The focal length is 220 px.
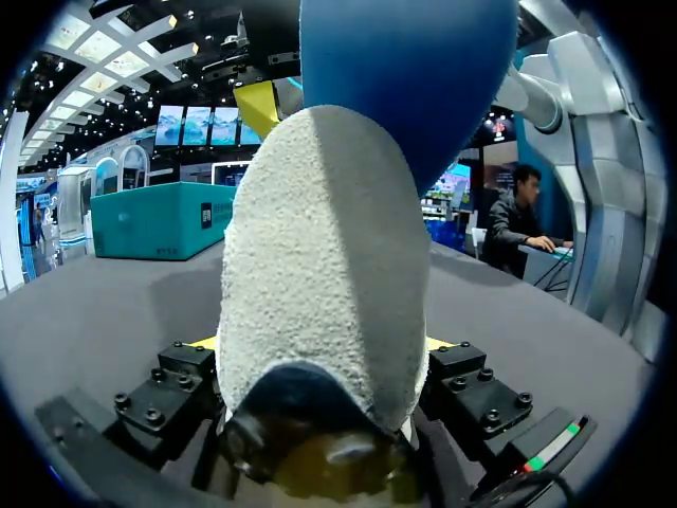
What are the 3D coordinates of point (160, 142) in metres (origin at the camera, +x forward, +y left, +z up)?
(3.793, 4.225, 2.739)

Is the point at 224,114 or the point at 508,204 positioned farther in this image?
the point at 224,114

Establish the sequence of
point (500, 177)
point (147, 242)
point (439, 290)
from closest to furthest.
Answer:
point (439, 290) → point (147, 242) → point (500, 177)

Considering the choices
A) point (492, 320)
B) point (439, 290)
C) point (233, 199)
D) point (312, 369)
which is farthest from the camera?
point (233, 199)

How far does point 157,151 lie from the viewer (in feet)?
12.593

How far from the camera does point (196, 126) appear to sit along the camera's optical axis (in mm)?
4007

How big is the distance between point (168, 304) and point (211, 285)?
6.9 centimetres

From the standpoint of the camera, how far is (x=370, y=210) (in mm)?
56

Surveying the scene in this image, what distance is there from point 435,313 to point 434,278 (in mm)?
121

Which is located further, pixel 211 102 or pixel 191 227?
pixel 211 102

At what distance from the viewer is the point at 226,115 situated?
13.709ft

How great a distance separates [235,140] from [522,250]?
553.0cm

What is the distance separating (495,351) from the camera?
0.139 meters

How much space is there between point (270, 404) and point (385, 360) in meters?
0.030

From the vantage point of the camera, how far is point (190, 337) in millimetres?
150

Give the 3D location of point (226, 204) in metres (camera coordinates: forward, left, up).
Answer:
(0.542, 0.279, 0.130)

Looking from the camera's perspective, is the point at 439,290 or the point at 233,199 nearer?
the point at 439,290

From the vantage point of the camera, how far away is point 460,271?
1.169 ft

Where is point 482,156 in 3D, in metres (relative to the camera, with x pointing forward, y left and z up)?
(3.761, -3.327, 2.142)

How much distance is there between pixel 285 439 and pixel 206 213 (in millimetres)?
483

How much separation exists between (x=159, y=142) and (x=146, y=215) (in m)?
5.877

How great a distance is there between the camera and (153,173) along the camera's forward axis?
398.8 cm

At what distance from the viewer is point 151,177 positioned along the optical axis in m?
4.009
